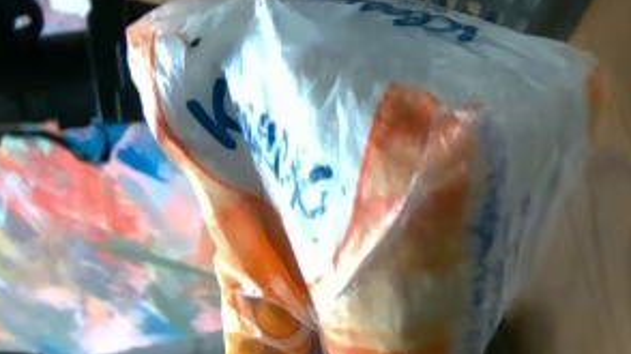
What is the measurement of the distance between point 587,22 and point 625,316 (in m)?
0.271

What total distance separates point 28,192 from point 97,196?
111 millimetres

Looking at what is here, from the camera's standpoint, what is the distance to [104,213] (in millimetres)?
1195

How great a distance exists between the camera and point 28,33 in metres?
0.443

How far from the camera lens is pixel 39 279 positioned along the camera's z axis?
4.184 ft

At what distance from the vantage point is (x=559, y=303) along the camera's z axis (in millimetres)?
492

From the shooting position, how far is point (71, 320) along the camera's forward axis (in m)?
1.322

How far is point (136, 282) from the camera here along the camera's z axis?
4.162 ft

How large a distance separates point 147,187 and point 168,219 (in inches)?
2.70

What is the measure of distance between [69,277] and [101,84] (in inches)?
37.13

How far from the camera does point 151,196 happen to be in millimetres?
1172

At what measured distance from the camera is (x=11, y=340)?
4.436 ft

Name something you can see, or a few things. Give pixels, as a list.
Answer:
- packet [374, 179]

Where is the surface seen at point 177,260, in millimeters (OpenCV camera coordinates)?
(-233, 142, 1238)

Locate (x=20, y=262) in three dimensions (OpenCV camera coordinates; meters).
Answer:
(-0.500, 0.144, 1.258)
